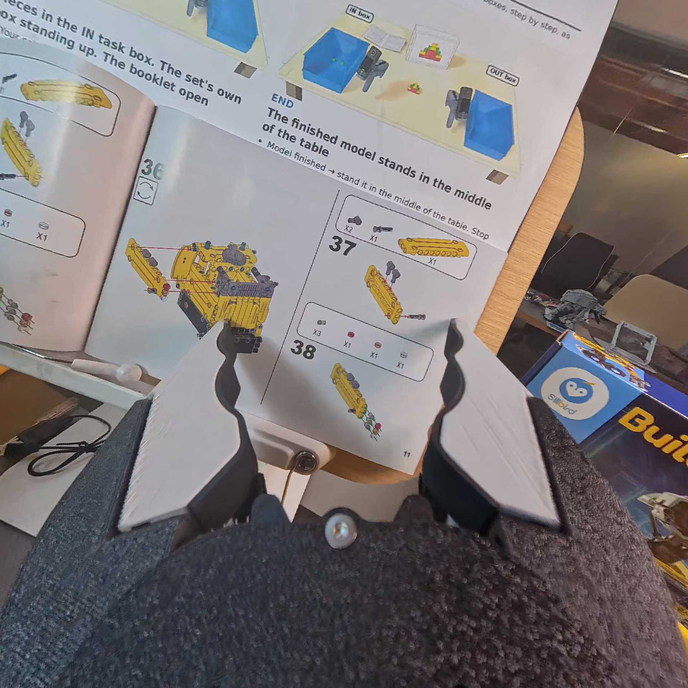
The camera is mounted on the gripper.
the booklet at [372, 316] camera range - 5.7 inches
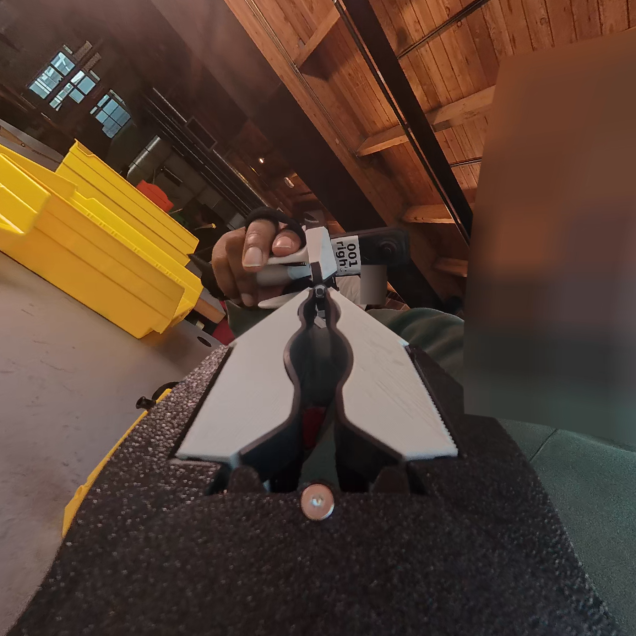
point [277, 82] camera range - 139.6 inches
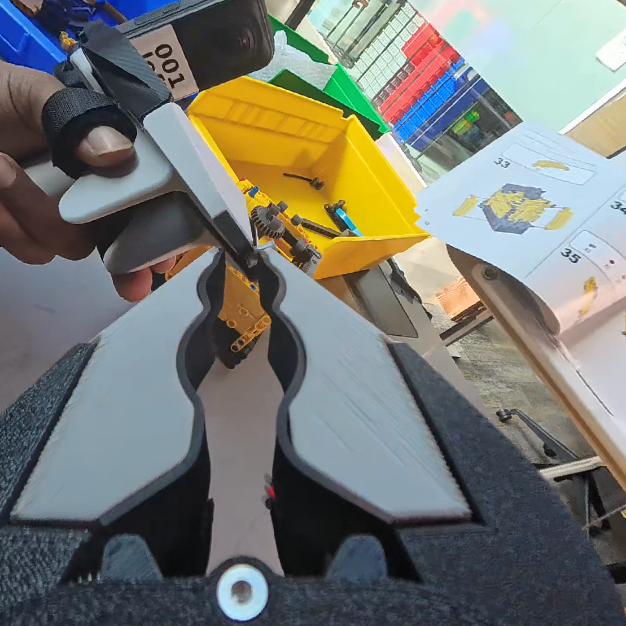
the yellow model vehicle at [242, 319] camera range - 13.3 inches
